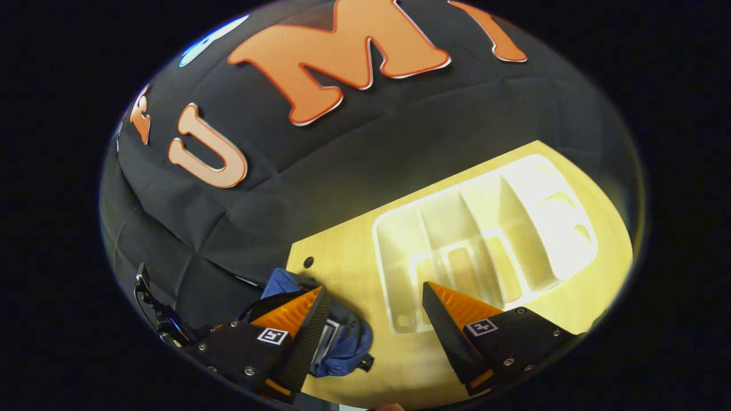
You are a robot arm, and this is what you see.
Question: Let me check the distance from the spot at pixel column 481, row 287 to the spot at pixel column 368, row 179. Report lengths in inches.
Answer: 16.2

Question: Taking the spot at pixel column 294, row 337 as the reference, how far behind it is the spot at pixel column 243, row 204 in depth in inches?
Answer: 18.1

Question: Let me know the depth of the spot at pixel column 469, row 301. Report lengths in inches.
Answer: 3.7

Question: depth from camera for the spot at pixel column 446, row 200
Report lengths in inches.
Answer: 11.3

